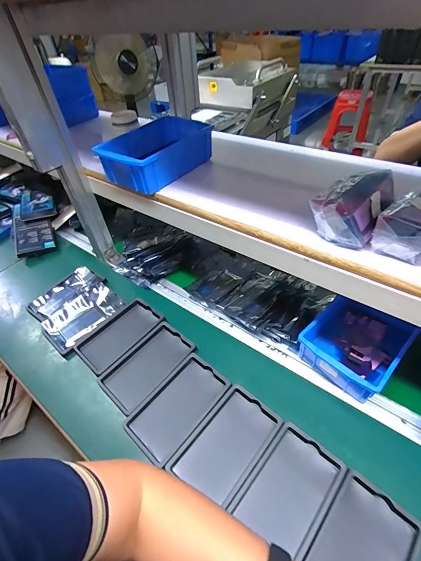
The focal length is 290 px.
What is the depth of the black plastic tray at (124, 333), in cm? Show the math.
Opposite edges: (85, 363), (150, 307)
Physical size ≈ 17.0 cm
Apparent size = √((150 - 85)² + (363 - 307)²) = 86 px
Distance from the camera = focal length × physical size / apparent size = 290 × 17.0 / 86 = 57.3 cm
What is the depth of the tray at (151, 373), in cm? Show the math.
Opposite edges: (178, 333), (112, 400)
Physical size ≈ 17.1 cm
Apparent size = √((178 - 112)² + (400 - 333)²) = 94 px
Distance from the camera = focal length × physical size / apparent size = 290 × 17.1 / 94 = 52.8 cm
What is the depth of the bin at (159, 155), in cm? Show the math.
Opposite edges: (105, 175), (212, 129)
Physical size ≈ 22.2 cm
Apparent size = √((212 - 105)² + (175 - 129)²) = 116 px
Distance from the camera = focal length × physical size / apparent size = 290 × 22.2 / 116 = 55.5 cm
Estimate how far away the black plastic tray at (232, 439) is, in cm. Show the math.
Opposite edges: (256, 399), (196, 489)
Physical size ≈ 15.8 cm
Apparent size = √((256 - 196)² + (489 - 399)²) = 108 px
Distance from the camera = focal length × physical size / apparent size = 290 × 15.8 / 108 = 42.4 cm
